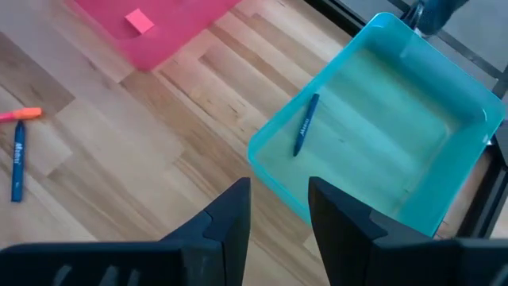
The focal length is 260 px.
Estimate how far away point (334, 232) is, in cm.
7.9
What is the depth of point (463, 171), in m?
0.280
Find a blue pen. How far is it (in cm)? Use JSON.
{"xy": [18, 162], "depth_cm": 26.8}
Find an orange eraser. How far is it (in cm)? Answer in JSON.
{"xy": [136, 18], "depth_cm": 33.2}
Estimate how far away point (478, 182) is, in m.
0.337
